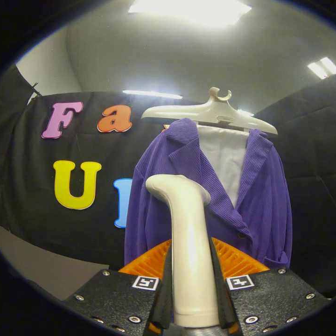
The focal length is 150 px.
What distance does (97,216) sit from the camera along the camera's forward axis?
0.762m

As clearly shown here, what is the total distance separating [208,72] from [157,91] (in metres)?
1.152

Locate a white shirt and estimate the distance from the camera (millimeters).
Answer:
(226, 158), 320 millimeters

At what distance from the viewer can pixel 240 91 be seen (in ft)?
7.955

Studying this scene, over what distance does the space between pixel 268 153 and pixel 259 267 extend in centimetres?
32.4

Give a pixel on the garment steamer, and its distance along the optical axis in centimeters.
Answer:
(188, 243), 10.6 centimeters

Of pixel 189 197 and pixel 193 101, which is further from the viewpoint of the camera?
pixel 193 101

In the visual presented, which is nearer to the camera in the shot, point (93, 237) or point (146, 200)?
point (146, 200)

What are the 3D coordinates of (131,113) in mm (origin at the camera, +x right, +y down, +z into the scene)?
(-254, -414, 958)

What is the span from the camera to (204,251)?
98 mm

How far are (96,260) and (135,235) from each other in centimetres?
71.1

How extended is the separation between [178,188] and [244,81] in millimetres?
2928

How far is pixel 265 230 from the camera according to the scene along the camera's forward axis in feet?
0.838

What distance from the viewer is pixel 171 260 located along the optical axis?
9.4cm

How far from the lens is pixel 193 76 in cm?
216.7

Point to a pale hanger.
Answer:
(212, 112)

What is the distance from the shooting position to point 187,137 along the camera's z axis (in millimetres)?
299

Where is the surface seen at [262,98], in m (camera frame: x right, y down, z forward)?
(1.943, -1.767, 2.508)

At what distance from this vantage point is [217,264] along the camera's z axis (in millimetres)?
81

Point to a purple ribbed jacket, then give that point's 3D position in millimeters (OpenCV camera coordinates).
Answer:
(263,196), at (209, 71, 285)

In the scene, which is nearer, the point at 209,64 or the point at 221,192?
the point at 221,192
